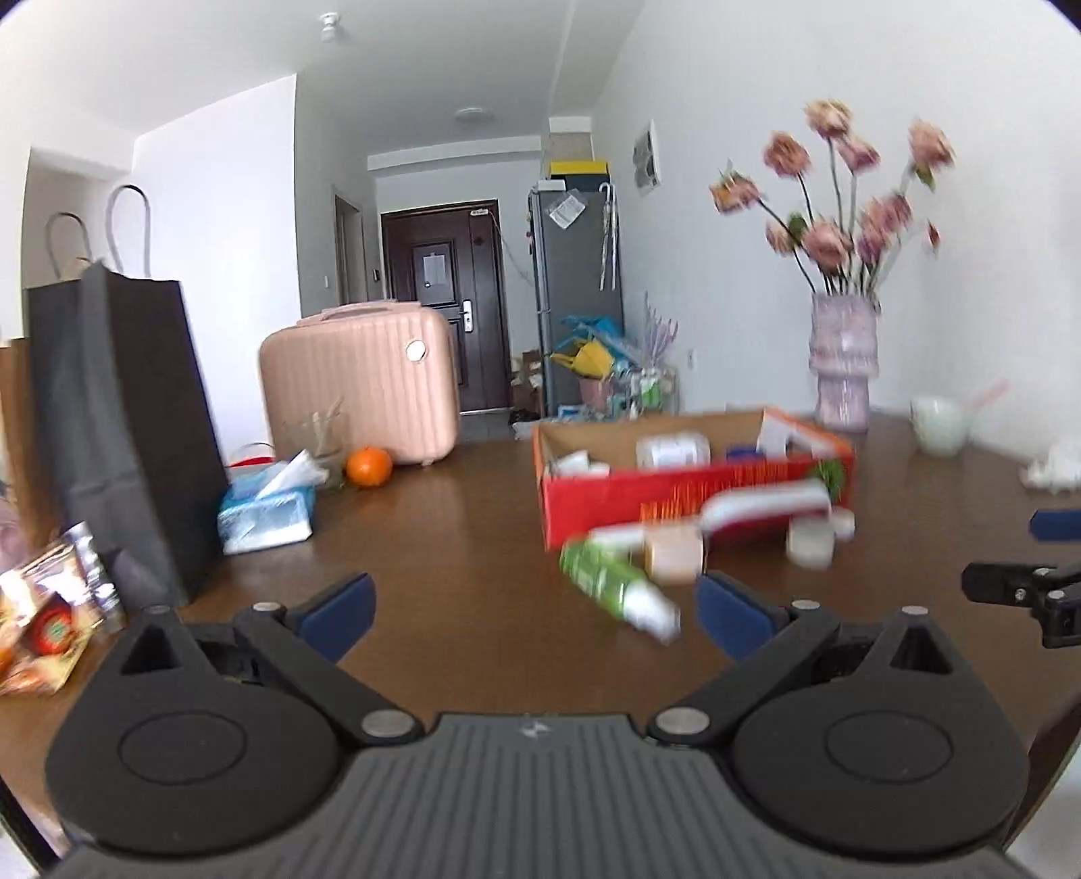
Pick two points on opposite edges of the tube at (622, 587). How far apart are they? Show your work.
Actual size ≈ 3.9 cm
Edge pixels: (605, 611), (638, 568)
Apparent size = √((638 - 605)² + (611 - 568)²) = 54 px
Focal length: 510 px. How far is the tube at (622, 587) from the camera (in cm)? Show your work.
Depth = focal length × actual size / apparent size = 510 × 3.9 / 54 = 36.8 cm
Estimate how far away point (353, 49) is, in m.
2.059
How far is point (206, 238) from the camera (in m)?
2.382
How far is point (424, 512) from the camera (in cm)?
56.8
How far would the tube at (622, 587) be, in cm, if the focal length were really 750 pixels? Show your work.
Depth = focal length × actual size / apparent size = 750 × 3.9 / 54 = 54.2 cm
